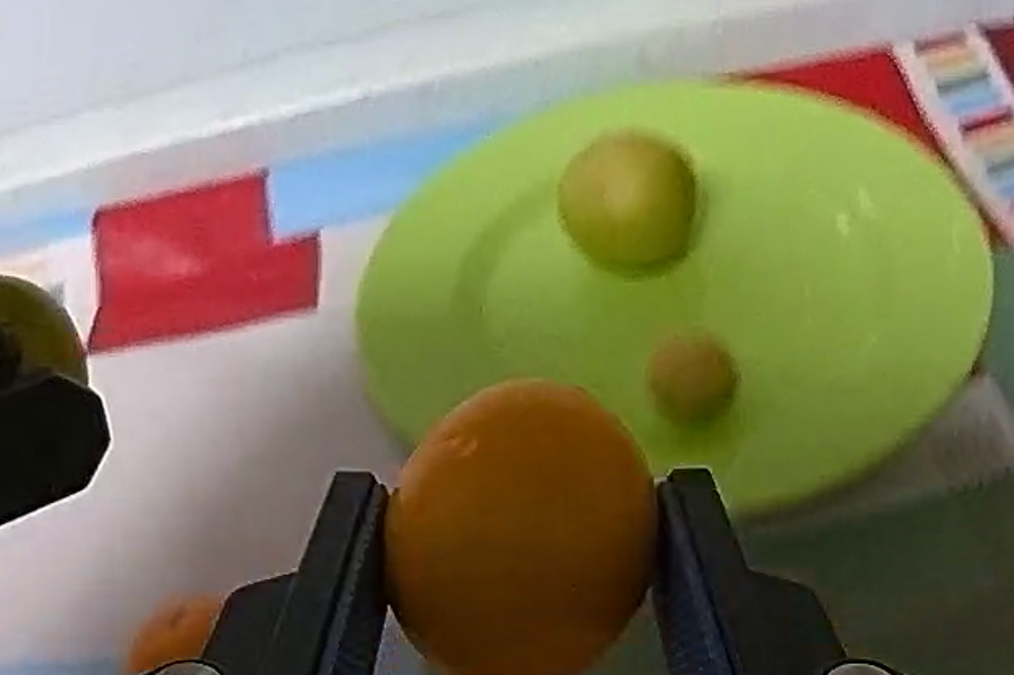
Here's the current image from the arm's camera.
Operator: gripper aperture needed for the green round fruit at (627, 192)? Roughly is fine.
Robot: 0.05m
Operator: Can you see whether the big orange at (526, 500) or the green round fruit at (627, 192) is farther from the camera?
[1] the big orange
[2] the green round fruit
Robot: [2]
Operator: Give the depth of the green plate at (842, 258) relative to the camera.
[1] 0.34m
[2] 0.18m
[3] 1.30m
[4] 0.67m
Robot: [1]
Operator: How far do you reckon the big orange at (526, 500) is from the green plate at (842, 258)?
[1] 0.18m
[2] 0.26m
[3] 0.12m
Robot: [2]
